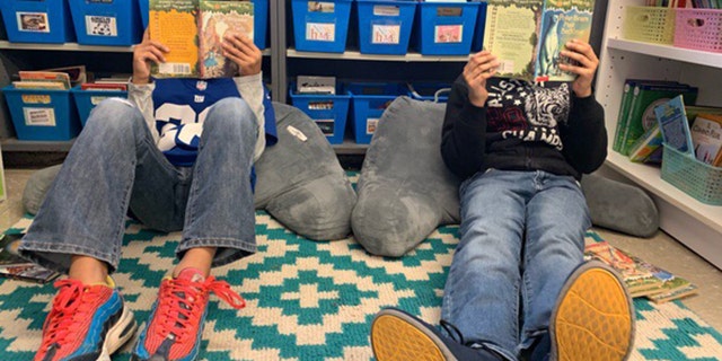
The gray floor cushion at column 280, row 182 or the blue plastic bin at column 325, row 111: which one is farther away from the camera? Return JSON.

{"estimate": "blue plastic bin"}

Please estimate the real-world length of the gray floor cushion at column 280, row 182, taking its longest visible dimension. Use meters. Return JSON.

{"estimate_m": 0.82}

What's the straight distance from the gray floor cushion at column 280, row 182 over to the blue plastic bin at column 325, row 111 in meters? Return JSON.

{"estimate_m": 0.45}

